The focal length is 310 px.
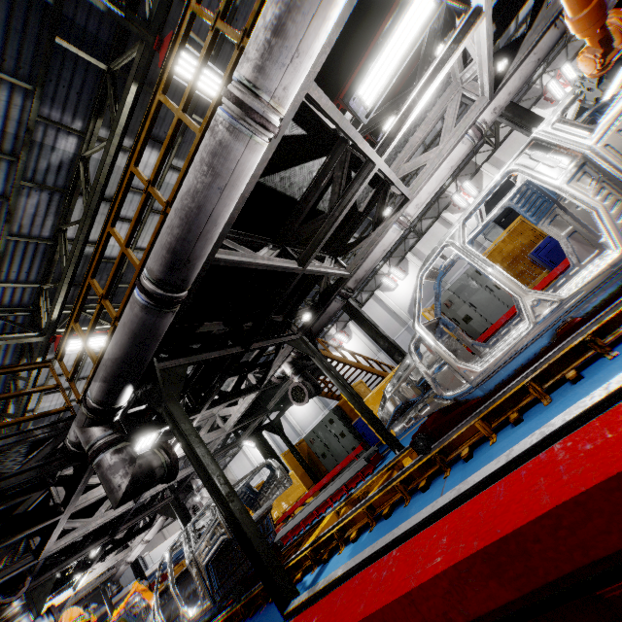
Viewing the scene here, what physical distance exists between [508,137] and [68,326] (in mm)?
27256

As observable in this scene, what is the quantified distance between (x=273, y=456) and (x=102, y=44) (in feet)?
48.1

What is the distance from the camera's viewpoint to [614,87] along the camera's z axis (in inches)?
142

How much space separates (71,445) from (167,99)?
4787 mm

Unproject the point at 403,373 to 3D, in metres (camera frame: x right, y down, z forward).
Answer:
(1.09, 0.73, 3.64)

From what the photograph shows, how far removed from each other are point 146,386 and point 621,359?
5105 millimetres

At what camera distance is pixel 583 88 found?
8.53ft

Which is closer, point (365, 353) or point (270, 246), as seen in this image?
point (270, 246)

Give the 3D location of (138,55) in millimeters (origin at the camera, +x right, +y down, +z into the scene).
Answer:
(-3140, -4643, 5660)

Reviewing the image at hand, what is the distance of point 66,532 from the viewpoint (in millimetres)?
8586

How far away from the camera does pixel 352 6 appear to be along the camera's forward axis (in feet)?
8.41

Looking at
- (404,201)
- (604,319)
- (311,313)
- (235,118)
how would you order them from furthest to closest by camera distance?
(311,313) → (404,201) → (604,319) → (235,118)

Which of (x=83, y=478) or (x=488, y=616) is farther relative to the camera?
(x=83, y=478)

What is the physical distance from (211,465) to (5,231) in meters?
7.49

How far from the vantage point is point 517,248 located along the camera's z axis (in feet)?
32.5

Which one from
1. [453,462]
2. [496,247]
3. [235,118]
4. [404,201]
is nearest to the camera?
[235,118]

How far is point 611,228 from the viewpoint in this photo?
2.59 m

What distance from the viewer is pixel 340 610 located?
107 cm

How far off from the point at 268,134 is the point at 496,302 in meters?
9.35

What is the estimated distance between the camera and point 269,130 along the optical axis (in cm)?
266

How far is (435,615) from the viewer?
2.69 ft

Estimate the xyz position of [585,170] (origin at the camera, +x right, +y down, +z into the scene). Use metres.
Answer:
(2.35, -1.20, 2.66)

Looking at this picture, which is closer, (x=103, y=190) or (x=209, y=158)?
(x=209, y=158)
